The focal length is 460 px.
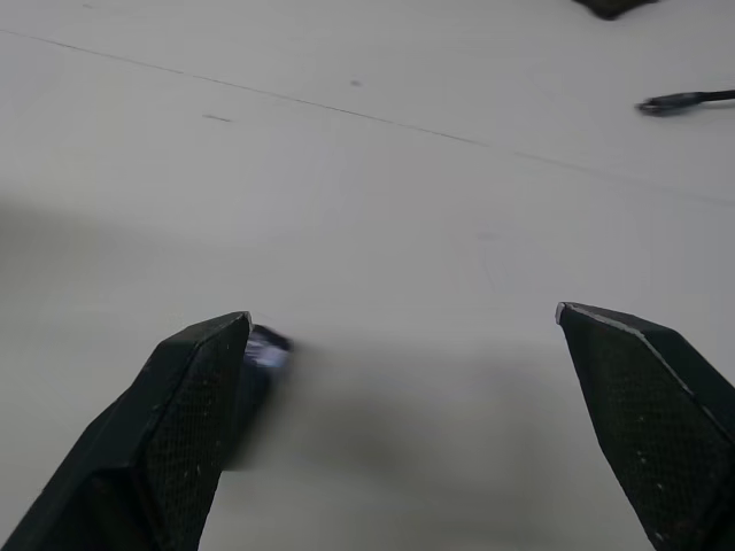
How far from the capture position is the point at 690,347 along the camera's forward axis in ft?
0.234

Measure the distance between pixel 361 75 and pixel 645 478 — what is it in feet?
0.677

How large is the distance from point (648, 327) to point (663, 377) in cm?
1.2

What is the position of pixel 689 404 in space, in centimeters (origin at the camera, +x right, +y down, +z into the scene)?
(4.6, 1.8, 6.3)

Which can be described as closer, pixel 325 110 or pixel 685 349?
pixel 685 349

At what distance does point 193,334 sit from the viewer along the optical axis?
80 mm

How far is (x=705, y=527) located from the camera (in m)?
0.061

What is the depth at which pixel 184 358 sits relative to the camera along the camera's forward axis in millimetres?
71

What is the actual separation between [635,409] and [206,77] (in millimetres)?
211

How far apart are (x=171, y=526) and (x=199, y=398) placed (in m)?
0.018

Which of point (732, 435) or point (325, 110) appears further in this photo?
point (325, 110)

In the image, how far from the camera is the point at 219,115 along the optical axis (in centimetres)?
19.6

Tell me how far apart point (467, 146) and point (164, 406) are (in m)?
0.182

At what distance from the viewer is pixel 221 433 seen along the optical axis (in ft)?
0.267

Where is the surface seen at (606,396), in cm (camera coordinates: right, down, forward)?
(4.5, 2.2, 8.3)

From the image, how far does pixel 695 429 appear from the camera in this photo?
6.2 cm

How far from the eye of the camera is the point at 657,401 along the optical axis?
0.227 ft

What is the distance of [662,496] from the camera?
0.222 ft

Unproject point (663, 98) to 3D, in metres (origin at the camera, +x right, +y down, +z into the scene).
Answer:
(0.164, -0.096, 0.243)
